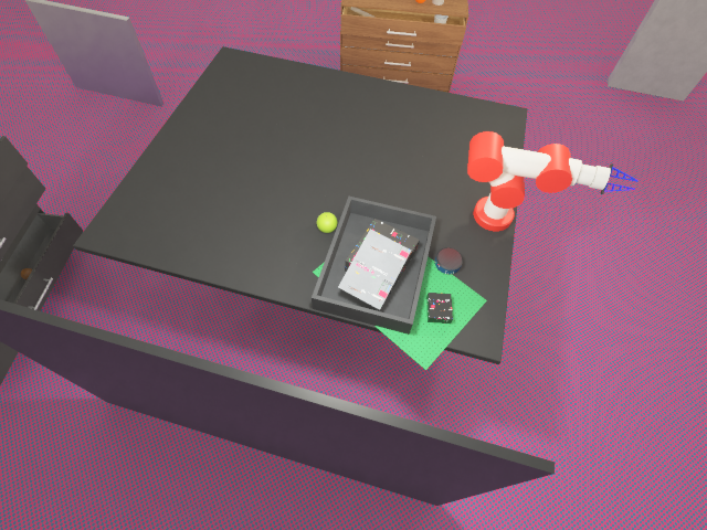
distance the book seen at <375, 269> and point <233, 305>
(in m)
1.04 m
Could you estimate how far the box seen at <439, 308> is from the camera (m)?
1.31 m
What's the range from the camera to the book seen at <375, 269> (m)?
1.30 m
